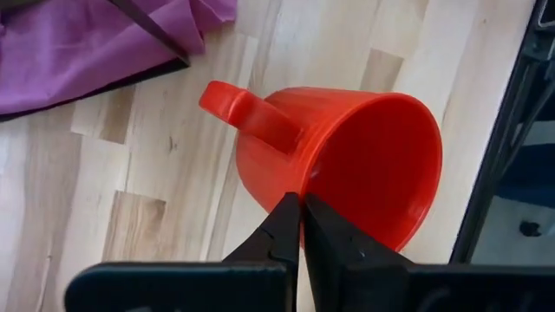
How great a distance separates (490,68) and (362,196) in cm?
19.0

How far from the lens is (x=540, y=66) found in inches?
9.56

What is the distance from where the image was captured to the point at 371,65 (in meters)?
0.239

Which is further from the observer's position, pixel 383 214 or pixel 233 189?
pixel 233 189

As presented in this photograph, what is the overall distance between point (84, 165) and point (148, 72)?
0.094m

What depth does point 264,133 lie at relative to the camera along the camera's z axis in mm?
114

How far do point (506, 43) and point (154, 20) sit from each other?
0.957 feet

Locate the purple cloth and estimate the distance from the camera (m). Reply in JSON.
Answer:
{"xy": [79, 43], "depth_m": 0.210}

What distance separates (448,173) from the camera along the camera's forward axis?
0.837 ft

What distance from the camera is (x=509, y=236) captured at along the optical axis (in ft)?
3.913

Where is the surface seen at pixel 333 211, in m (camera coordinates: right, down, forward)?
(0.017, 0.016, 0.087)

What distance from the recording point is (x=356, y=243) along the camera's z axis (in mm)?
66

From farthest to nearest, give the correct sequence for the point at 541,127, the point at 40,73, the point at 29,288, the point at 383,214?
1. the point at 541,127
2. the point at 29,288
3. the point at 40,73
4. the point at 383,214

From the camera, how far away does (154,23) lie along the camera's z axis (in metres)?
0.156

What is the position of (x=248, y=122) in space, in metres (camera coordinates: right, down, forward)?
(-0.012, -0.014, 0.111)

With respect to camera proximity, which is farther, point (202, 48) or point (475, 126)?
point (475, 126)

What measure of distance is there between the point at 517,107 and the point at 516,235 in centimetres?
129.5

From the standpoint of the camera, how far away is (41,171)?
22.6 centimetres
